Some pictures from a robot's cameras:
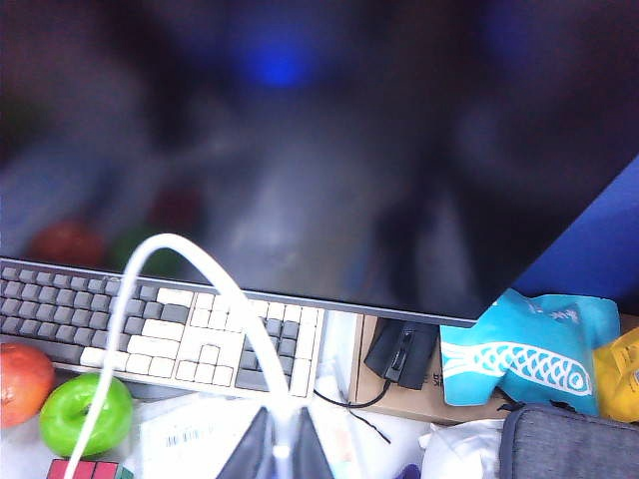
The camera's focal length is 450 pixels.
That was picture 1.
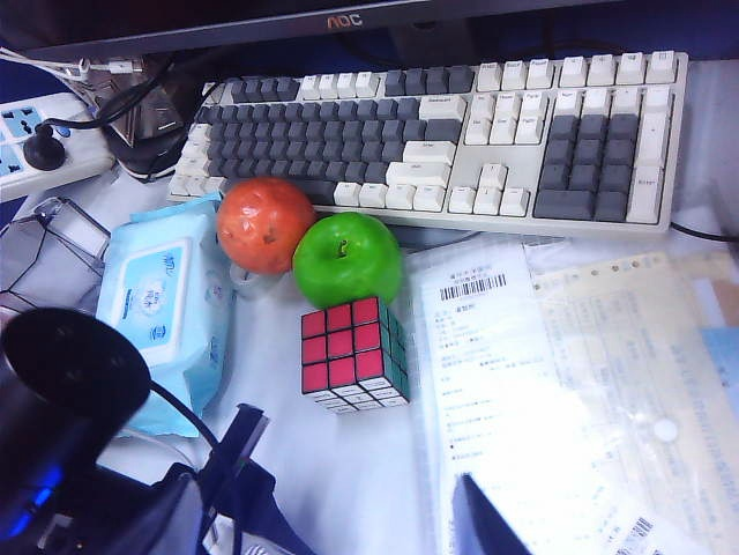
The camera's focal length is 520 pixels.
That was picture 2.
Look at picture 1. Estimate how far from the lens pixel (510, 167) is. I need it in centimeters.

About 23.3 centimetres

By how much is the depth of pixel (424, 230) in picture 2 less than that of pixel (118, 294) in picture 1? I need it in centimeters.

8.3 centimetres

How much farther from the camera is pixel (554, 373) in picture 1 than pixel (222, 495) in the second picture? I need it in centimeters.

21.4 centimetres

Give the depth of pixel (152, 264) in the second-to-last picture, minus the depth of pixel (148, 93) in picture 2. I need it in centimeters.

-12.7 centimetres

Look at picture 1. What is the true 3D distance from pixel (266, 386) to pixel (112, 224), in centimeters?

About 24.8 centimetres

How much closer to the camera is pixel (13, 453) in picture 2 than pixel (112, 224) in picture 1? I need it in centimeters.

12.0 centimetres

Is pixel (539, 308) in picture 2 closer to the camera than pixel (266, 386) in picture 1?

Yes

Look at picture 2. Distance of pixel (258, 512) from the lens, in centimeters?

About 27.6 centimetres

